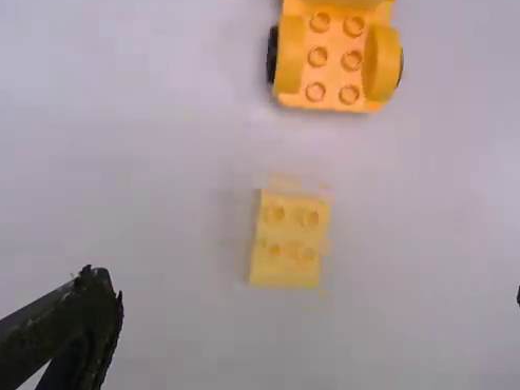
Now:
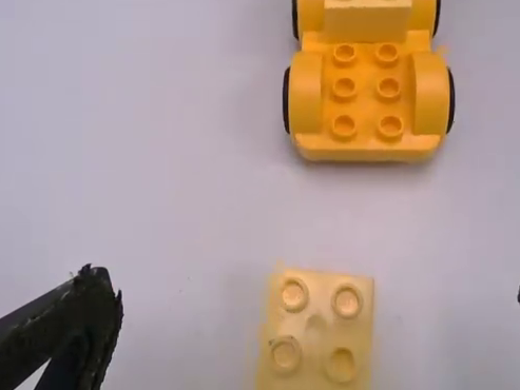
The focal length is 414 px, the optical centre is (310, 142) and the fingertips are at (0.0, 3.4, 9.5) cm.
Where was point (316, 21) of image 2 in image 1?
out of view
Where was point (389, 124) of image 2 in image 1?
[350, 92]
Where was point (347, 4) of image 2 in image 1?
out of view
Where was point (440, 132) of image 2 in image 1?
[387, 98]
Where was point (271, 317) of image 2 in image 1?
[263, 229]
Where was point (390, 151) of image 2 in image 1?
[348, 111]
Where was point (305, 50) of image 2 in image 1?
[289, 11]
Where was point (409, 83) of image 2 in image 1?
[370, 56]
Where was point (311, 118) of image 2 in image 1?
[292, 81]
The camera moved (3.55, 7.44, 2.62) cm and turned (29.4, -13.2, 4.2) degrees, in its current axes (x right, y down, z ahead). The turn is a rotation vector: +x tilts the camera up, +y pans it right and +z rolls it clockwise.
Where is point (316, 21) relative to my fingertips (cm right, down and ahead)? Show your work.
In image 1: out of view, so can't triangulate
Depth by eye ≈ 16.5 cm
Right of the camera = (x − centre x) × depth ÷ focal length = (316 − 310) × 16.5 ÷ 414 = 0.2 cm
Down from the camera = (y − centre y) × depth ÷ focal length = (21 − 142) × 16.5 ÷ 414 = -4.8 cm
Offset = (right, down, depth) − fingertips = (0.2, -4.8, 16.5) − (0.0, 3.4, 9.5) = (0.2, -8.2, 7.0) cm
Would the fingertips close on that exact spot? no
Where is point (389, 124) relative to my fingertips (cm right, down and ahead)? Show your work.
In image 1: (350, 92)
Lens distortion: small
With the camera's turn undone = (350, 92) rotated by (-29.4, 13.2, -4.2) degrees = (464, 310)
Disparity in y = 310 − 124 = 186 px
Pixels from centre = 310 − 142 = 168 px
Depth = (focal length × move down − pixels from centre × move ahead) ÷ disparity = (414 × 7.44 − 168 × 2.62) ÷ 186 = (3080.16 − 440.16) ÷ 186 = 2640 ÷ 186 = 14.2 cm
Right of the camera = (x − centre x) × depth ÷ focal length = (389 − 310) × 14.2 ÷ 414 = 2.7 cm
Down from the camera = (y − centre y) × depth ÷ focal length = (124 − 142) × 14.2 ÷ 414 = -0.6 cm
Offset = (right, down, depth) − fingertips = (2.7, -0.6, 14.2) − (0.0, 3.4, 9.5) = (2.7, -4.0, 4.7) cm
Would the fingertips close on that exact spot? no
